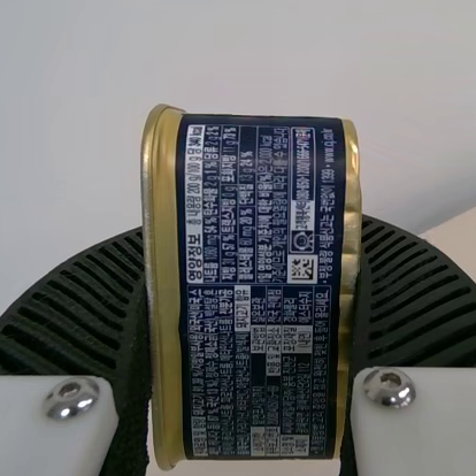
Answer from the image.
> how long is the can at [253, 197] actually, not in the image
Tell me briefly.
The span of the can at [253, 197] along its longest direction is 8.2cm.
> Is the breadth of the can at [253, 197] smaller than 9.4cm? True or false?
True.
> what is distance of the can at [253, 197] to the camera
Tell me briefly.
The camera sees the can at [253, 197] at a depth of 9.7cm.
